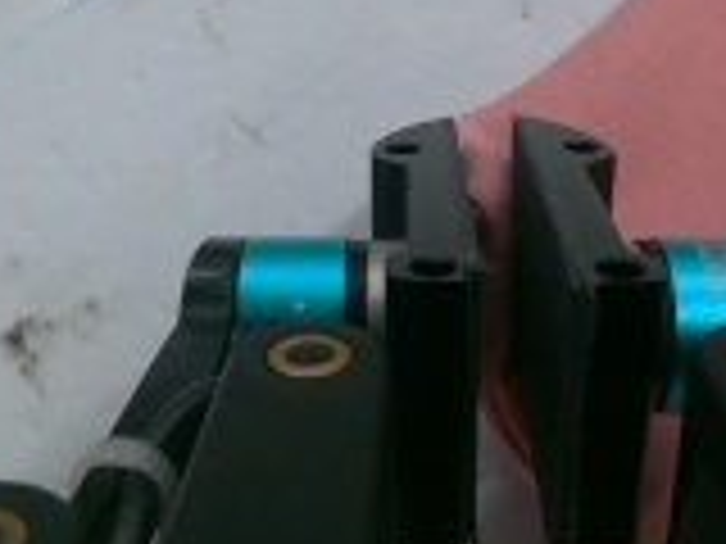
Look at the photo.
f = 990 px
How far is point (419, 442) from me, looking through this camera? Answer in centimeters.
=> It's roughly 8.3 centimeters from the lens.
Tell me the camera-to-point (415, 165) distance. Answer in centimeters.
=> It's roughly 9.4 centimeters from the lens.
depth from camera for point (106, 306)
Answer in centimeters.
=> 12.8 centimeters or so.
